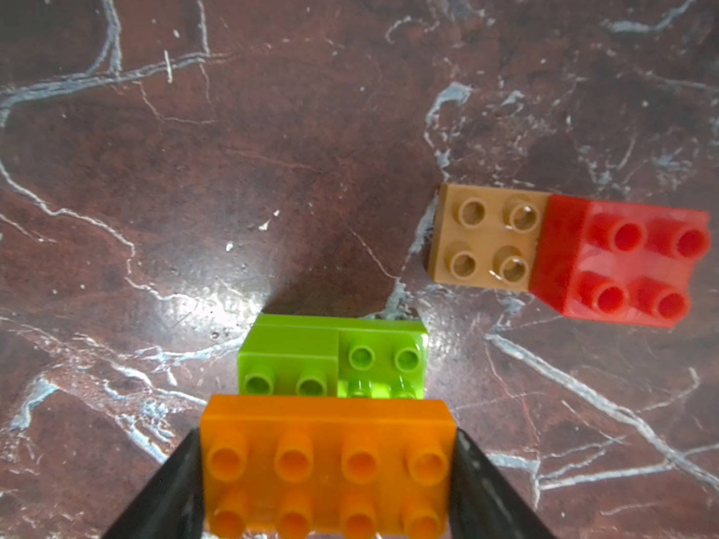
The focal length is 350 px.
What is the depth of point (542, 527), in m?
0.062
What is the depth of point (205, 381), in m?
0.143
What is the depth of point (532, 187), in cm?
12.0
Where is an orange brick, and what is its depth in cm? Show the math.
Pixel: (309, 464)
Edge pixels: (203, 466), (449, 473)
Size in the image = √((449 - 203)² + (473 - 466)²) = 246 px
Physical size ≈ 5.8 cm
Distance from the camera = focal length × physical size / size in the image = 350 × 5.8 / 246 = 8.3 cm
